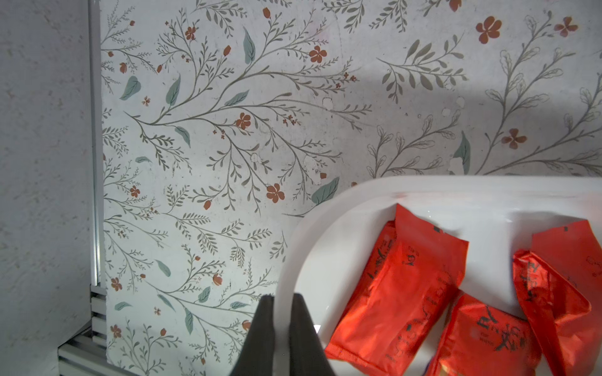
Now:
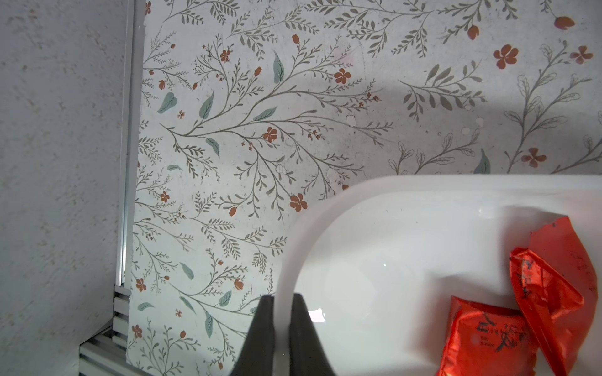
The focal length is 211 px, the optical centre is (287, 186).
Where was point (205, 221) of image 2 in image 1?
[179, 216]
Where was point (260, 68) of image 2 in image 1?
[229, 47]
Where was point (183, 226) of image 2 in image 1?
[156, 221]
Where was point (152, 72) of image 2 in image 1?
[112, 54]
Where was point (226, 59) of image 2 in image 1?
[191, 38]
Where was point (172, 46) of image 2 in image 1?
[132, 23]
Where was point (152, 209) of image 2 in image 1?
[122, 204]
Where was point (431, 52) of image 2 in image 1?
[411, 26]
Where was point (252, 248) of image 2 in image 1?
[229, 242]
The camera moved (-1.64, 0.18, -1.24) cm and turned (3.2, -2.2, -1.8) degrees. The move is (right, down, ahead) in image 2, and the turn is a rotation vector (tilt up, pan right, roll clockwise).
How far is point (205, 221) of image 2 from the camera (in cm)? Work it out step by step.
Same point in image 1: (179, 216)
Lens distortion: small
Corrected for the turn = (179, 216) rotated by (-3.2, 2.2, 1.8) degrees = (187, 224)
Shift in x = 187 - 205 = -18 px
Pixels from centre = 187 - 287 = -100 px
Depth = (focal length · move right - pixels from centre · move ahead) / shift = (211 · (-1.64) - (-100) · (-1.24)) / (-18) = (-346.04 - 124) / (-18) = -470.04 / (-18) = 26.1 cm
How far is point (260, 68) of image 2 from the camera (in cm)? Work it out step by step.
Same point in image 1: (229, 47)
Lens distortion: small, but non-square pixels can throw off triangulation
Estimated depth ≈ 23.9 cm
